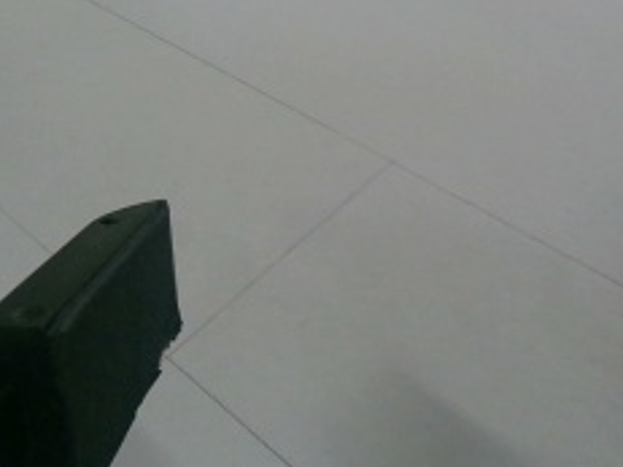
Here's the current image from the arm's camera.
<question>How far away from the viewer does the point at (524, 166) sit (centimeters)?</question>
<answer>Roughly 18.8 centimeters.</answer>
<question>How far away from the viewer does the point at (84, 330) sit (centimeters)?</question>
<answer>Roughly 7.0 centimeters.</answer>
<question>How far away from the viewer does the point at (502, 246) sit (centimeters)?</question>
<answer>Roughly 16.6 centimeters.</answer>
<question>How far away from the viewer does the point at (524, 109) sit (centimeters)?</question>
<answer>Roughly 20.8 centimeters.</answer>
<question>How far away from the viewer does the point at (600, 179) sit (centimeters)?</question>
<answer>Roughly 18.4 centimeters.</answer>
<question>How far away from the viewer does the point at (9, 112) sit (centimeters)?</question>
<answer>Roughly 21.0 centimeters.</answer>
